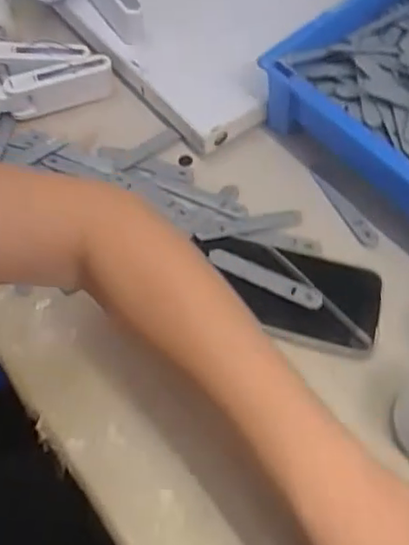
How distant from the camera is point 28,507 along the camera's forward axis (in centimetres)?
52.3

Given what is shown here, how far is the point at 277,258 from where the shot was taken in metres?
0.492

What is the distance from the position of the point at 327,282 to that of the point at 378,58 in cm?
20.1

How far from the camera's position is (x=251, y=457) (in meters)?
0.434

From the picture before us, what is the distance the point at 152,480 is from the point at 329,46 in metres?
0.384

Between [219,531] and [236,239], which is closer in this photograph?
[219,531]

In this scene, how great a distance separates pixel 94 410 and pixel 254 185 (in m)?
0.235

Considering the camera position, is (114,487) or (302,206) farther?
(302,206)

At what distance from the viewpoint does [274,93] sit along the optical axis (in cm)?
51.7

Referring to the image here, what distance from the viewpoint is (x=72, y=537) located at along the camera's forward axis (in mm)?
524

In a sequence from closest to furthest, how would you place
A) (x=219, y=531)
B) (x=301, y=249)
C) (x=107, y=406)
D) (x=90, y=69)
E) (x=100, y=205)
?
(x=100, y=205)
(x=219, y=531)
(x=107, y=406)
(x=301, y=249)
(x=90, y=69)

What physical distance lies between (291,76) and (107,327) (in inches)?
10.11

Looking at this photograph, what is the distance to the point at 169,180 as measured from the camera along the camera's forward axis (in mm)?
539

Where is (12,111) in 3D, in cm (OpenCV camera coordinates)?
(-18.3, -15.4, 55.8)

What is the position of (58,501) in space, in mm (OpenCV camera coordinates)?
(-123, 191, 528)

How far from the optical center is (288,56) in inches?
19.61

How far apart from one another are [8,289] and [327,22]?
1.169 ft

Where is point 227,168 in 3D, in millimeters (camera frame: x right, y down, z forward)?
(21, -97, 552)

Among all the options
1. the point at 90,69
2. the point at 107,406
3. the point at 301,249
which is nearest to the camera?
the point at 107,406

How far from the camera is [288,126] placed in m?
0.548

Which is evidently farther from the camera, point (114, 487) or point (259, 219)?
point (259, 219)

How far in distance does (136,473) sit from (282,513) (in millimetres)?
102

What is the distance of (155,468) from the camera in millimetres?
436
